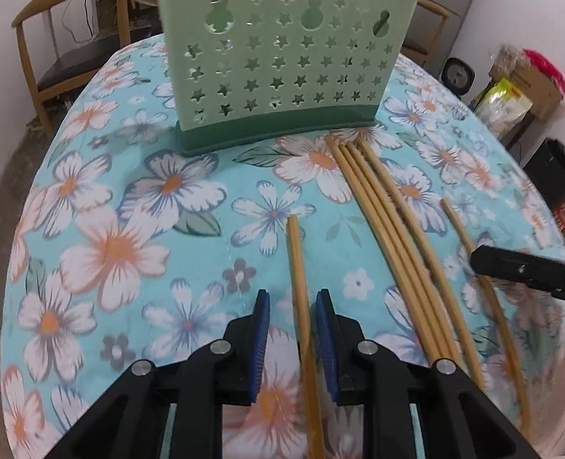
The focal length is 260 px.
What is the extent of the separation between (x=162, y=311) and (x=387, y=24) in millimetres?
238

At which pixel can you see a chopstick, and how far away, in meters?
(302, 290), 0.125 meters

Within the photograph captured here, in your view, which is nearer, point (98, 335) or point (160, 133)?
point (98, 335)

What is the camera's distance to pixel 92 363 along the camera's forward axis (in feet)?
0.290

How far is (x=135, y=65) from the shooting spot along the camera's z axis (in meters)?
0.249

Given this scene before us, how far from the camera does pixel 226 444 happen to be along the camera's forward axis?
8.3 cm

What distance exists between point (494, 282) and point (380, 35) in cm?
20.6

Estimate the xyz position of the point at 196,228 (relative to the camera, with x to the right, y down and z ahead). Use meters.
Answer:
(-0.048, -0.001, 0.139)

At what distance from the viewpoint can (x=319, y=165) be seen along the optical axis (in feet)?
0.574

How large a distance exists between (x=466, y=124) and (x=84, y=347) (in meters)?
0.425

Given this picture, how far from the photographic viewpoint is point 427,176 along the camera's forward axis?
191 millimetres

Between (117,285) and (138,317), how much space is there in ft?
0.069

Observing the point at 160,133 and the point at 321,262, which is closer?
the point at 321,262

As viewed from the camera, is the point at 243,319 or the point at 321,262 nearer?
the point at 243,319

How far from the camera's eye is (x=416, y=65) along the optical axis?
39.3 cm

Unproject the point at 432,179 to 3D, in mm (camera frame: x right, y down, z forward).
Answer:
(126, -43, 190)

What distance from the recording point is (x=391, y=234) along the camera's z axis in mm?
149

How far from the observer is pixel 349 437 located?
87mm
